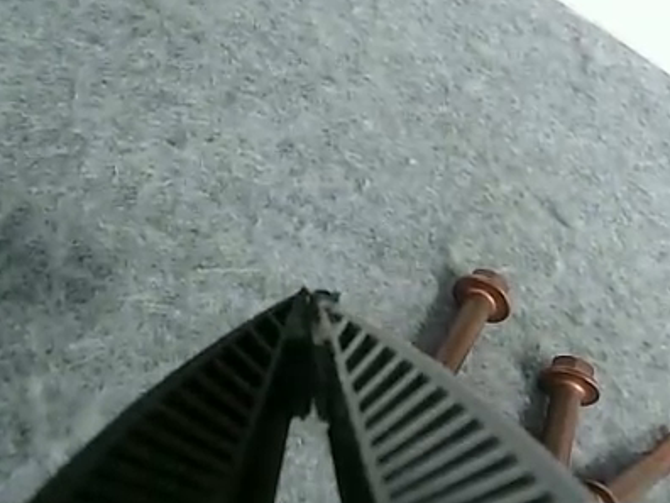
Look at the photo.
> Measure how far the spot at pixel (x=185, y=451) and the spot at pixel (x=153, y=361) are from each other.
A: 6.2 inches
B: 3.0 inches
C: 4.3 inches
C
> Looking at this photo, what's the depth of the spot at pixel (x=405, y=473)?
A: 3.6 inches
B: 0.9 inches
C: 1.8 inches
A
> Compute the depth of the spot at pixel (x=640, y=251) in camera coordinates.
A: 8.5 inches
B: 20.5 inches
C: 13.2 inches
C
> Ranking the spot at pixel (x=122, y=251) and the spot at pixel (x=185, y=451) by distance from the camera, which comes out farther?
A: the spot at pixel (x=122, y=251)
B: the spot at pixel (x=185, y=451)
A
